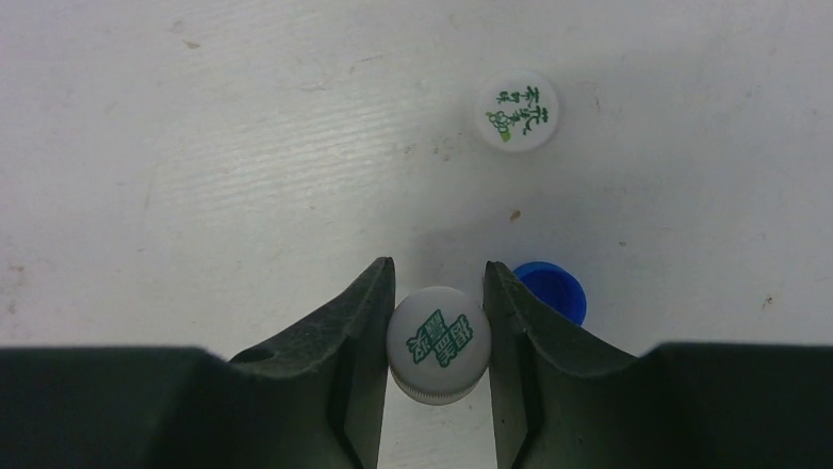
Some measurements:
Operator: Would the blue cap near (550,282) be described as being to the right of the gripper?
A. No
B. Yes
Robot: B
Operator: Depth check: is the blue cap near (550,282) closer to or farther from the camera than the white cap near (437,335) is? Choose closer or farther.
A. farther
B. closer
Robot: A
